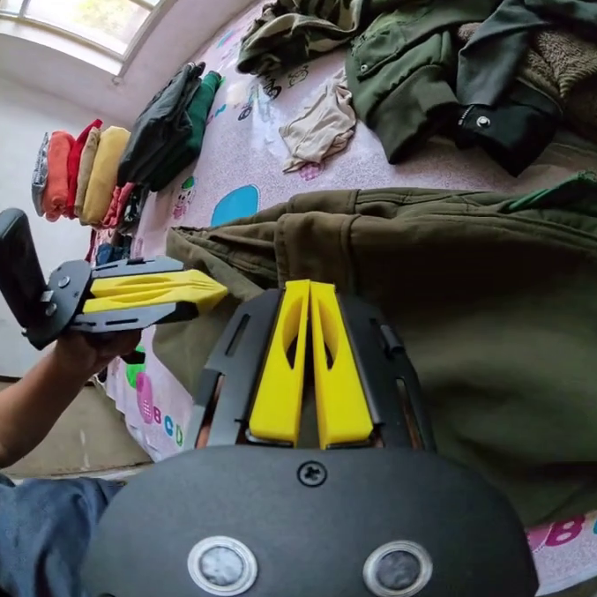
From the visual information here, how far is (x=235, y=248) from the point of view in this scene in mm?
352

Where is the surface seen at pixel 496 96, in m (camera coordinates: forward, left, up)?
(0.144, -0.200, 0.200)

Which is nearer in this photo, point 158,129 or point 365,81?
point 365,81

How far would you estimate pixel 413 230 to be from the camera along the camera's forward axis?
0.596ft

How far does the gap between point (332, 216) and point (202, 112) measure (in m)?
0.751

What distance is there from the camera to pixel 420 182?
0.849ft

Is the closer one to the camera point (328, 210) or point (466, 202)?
point (466, 202)

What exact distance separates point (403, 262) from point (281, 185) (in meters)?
0.287

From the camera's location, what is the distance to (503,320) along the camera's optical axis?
0.516 feet

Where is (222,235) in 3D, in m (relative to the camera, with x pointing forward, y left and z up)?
(0.362, 0.117, 0.095)

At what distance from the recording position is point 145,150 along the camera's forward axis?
0.575 meters

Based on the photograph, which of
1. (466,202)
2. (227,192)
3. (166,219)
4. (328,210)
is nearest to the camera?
(466,202)

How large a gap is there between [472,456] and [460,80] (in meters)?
0.384

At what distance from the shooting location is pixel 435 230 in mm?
171

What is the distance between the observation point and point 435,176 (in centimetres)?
24.7

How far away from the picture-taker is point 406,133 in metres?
0.239

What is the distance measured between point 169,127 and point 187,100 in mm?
150

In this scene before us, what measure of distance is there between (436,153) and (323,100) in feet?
0.853

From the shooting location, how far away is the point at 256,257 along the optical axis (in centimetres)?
32.4

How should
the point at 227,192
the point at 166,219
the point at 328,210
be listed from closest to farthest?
the point at 328,210 < the point at 227,192 < the point at 166,219

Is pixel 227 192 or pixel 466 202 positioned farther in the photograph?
pixel 227 192

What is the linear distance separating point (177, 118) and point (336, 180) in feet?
1.944

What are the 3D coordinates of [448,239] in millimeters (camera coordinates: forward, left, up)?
(167, -116, 45)
